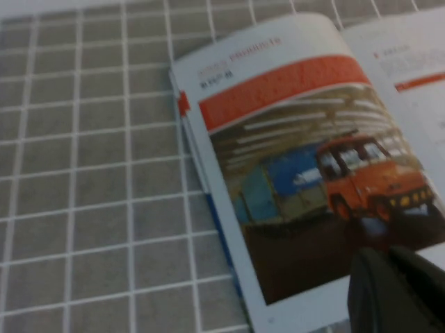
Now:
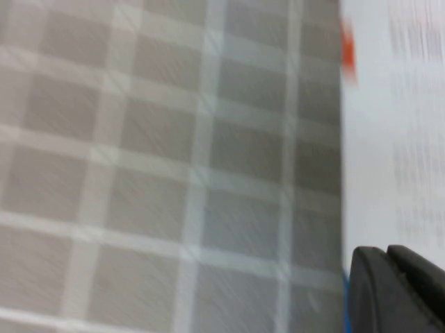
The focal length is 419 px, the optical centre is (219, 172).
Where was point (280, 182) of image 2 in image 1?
[174, 117]
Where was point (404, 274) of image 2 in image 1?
on the gripper
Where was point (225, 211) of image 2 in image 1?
[146, 141]
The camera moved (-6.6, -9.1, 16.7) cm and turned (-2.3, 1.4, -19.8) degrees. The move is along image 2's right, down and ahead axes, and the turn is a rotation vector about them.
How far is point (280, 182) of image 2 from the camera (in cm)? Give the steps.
Same point in image 1: (174, 117)
Lens distortion: small
With the camera's turn undone = (174, 117) rotated by (2.3, -1.4, 19.8) degrees = (188, 86)
Shift in y = 86 − 182 = -96 px
Pixels from centre = 86 − 172 = -86 px
Depth = (focal length × move down − pixels from centre × move ahead) ÷ shift = (419 × (-9.1) − (-86) × 16.7) ÷ (-96) = (-3812.9 − (-1436.2)) ÷ (-96) = -2376.7 ÷ (-96) = 24.8 cm
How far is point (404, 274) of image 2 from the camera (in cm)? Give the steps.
Same point in image 1: it moves with the camera, so can't triangulate
Estimated depth ≈ 9.3 cm
